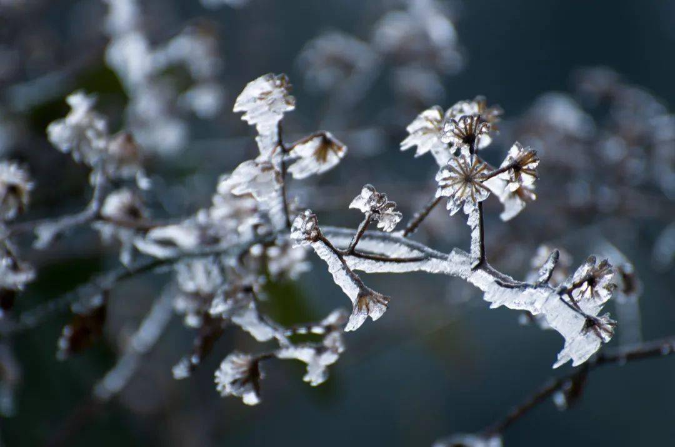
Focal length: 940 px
Along the viewing direction, how far away is the brown stem at (420, 216)? Use a full sentence.
=> The brown stem at (420, 216) is at a depth of 213 millimetres.
The dried flower head at (315, 154) to the brown stem at (420, 216), how far? Use a full sentence.
=> distance from the dried flower head at (315, 154) to the brown stem at (420, 216) is roughly 29 millimetres
What is the distance between pixel (426, 132) and pixel (232, 254), measured point to point? Use a full sentence.
=> Taking depth into account, pixel (426, 132) and pixel (232, 254) are 57 millimetres apart.
How far is the frozen bud cluster at (94, 139) to the ice-covered branch at (486, 284)? Use a full sentence.
=> The frozen bud cluster at (94, 139) and the ice-covered branch at (486, 284) sit about 113 millimetres from each other.
Need depth of the frozen bud cluster at (94, 139) from the camera. Use a full sentence.
=> The camera is separated from the frozen bud cluster at (94, 139) by 248 millimetres.
Distance of the ice-covered branch at (486, 284) from the lens? Use a full sentence.
=> The camera is separated from the ice-covered branch at (486, 284) by 197 millimetres.
i need the depth for the dried flower head at (315, 154)
Use a full sentence.
=> From the lens, the dried flower head at (315, 154) is about 219 millimetres away.
